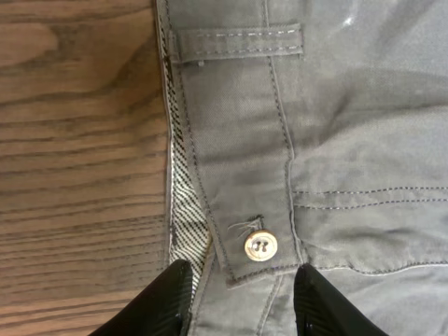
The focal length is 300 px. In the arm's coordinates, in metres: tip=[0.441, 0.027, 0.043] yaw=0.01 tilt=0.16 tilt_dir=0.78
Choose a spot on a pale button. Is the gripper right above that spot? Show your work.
Pale button: pixel (261, 243)
Where the gripper would land: (231, 205)
Error right in the picture: about 0.015 m
Error up in the picture: about -0.021 m
Picture right, in the arm's axes = (cos(yaw), sin(yaw)) = (cos(0.01), sin(0.01)) = (1.000, 0.010)
Picture up, in the arm's axes = (-sin(yaw), cos(yaw)) = (-0.010, 1.000)
Move = error right * picture right + error up * picture up = 0.015 * (1.000, 0.010) + (-0.021) * (-0.010, 1.000) = (0.015, -0.021) m
Target = tip + move = (0.441, 0.027) + (0.015, -0.021) = (0.456, 0.006) m
Length of the move = sqrt(0.015^2 + (-0.021)^2) = 0.026 m
Lined up (within 0.02 m)? 0.026 >= 0.02, so no
